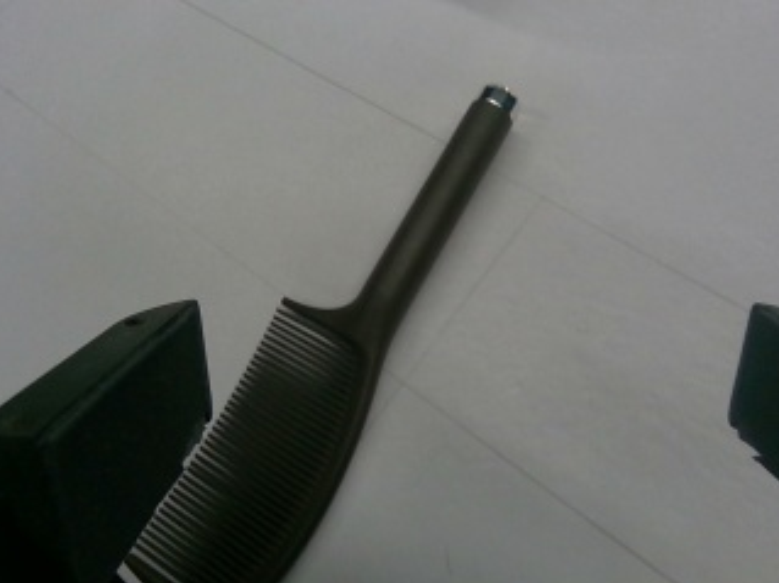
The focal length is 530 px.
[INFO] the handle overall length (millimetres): 113
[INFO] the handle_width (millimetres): 17
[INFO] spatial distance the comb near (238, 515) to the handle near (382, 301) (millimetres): 89
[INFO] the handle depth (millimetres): 192
